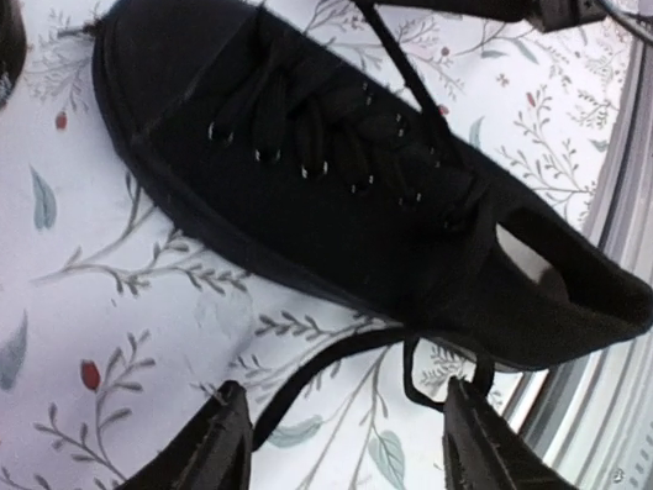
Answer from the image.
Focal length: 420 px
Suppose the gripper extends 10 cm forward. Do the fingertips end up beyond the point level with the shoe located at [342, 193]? yes
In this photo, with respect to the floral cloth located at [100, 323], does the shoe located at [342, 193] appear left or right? right
